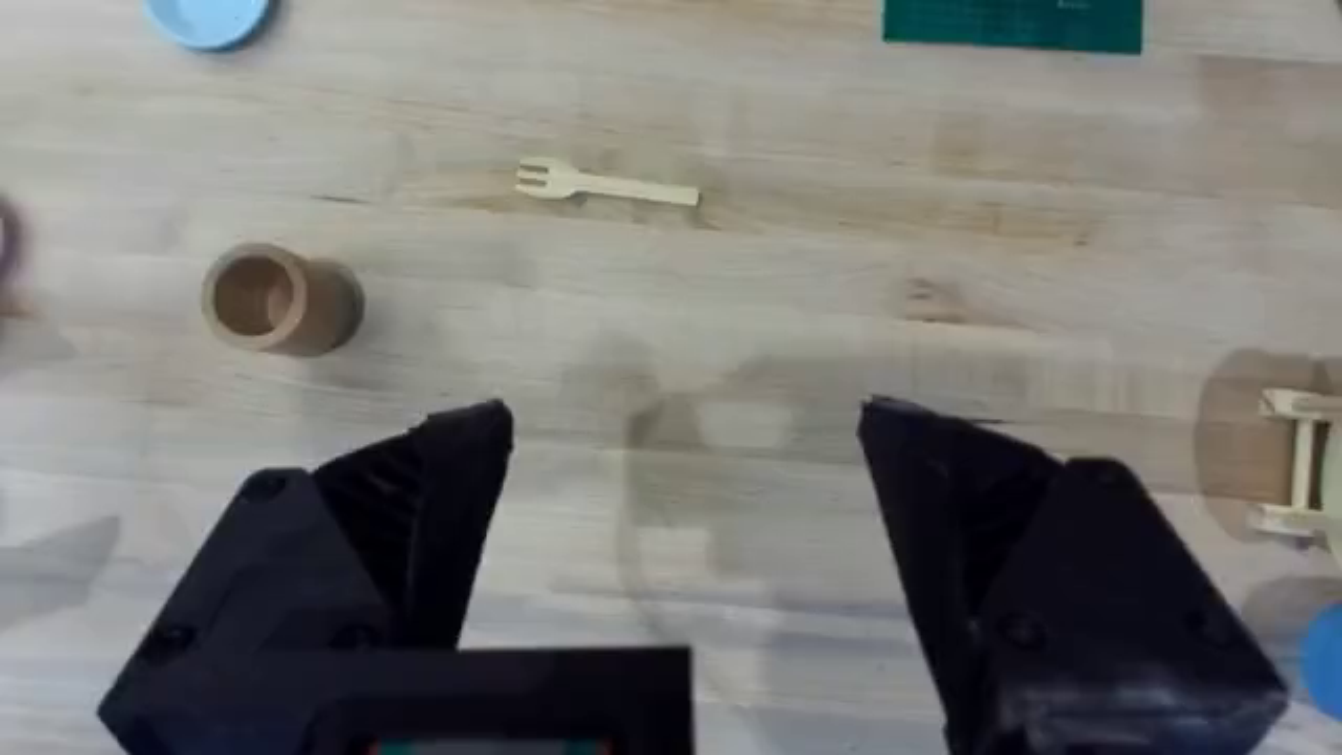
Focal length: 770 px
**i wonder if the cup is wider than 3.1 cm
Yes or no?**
Yes

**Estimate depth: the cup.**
44.3 cm

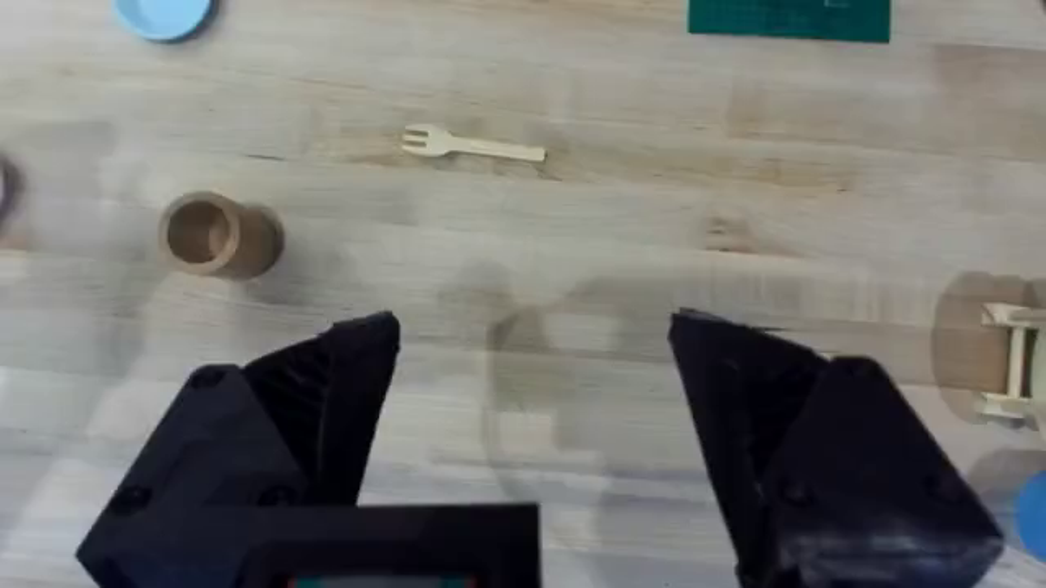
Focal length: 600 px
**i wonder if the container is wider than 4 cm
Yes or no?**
Yes

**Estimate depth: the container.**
44.4 cm

